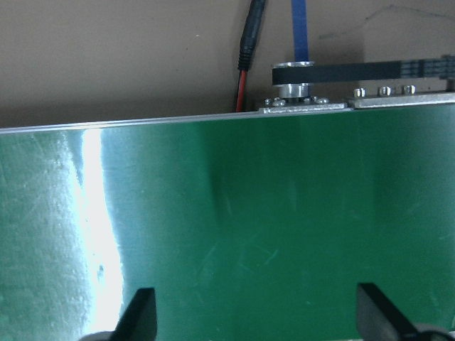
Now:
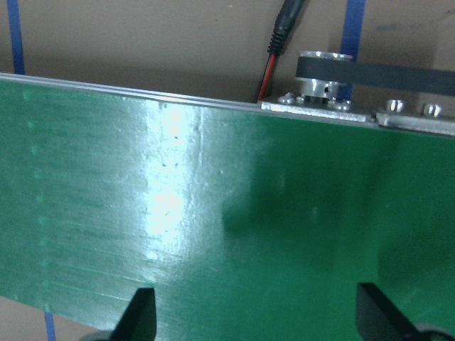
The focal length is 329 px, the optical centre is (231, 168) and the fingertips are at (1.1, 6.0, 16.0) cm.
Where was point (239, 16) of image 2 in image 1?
[206, 43]
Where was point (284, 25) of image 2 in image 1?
[248, 45]
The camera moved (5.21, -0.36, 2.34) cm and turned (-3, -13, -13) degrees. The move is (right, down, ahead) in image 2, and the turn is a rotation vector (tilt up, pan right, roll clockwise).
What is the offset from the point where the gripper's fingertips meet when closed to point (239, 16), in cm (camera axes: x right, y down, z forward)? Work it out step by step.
Same point in image 1: (206, 43)
Lens distortion: small
With the camera's turn undone = (206, 43) rotated by (3, 13, 13) degrees = (313, 27)
Disparity in x = 313 - 239 = 74 px
Pixels from centre = 313 - 231 = 82 px
Depth = (focal length * move right - pixels from centre * move ahead) / disparity = (329 * 5.21 - 82 * 2.34) / 74 = (1714.09 - 191.88) / 74 = 1522.21 / 74 = 20.6 cm
Right of the camera = (x - centre x) * depth / focal length = (239 - 231) * 20.6 / 329 = 0.5 cm
Down from the camera = (y - centre y) * depth / focal length = (16 - 168) * 20.6 / 329 = -9.5 cm
From the fingertips = (right, down, depth) - fingertips = (0.5, -9.5, 20.6) - (1.1, 6.0, 16.0) = (-0.6, -15.5, 4.6) cm
Between the fingers? no
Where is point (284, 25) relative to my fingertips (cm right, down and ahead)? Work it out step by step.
Same point in image 1: (248, 45)
Lens distortion: small
With the camera's turn undone = (248, 45) rotated by (3, 13, 13) degrees = (358, 35)
Disparity in x = 358 - 284 = 74 px
Pixels from centre = 358 - 231 = 127 px
Depth = (focal length * move right - pixels from centre * move ahead) / disparity = (329 * 5.21 - 127 * 2.34) / 74 = (1714.09 - 297.18) / 74 = 1416.91 / 74 = 19.1 cm
Right of the camera = (x - centre x) * depth / focal length = (284 - 231) * 19.1 / 329 = 3.1 cm
Down from the camera = (y - centre y) * depth / focal length = (25 - 168) * 19.1 / 329 = -8.3 cm
From the fingertips = (right, down, depth) - fingertips = (3.1, -8.3, 19.1) - (1.1, 6.0, 16.0) = (2.0, -14.3, 3.1) cm
Between the fingers? no
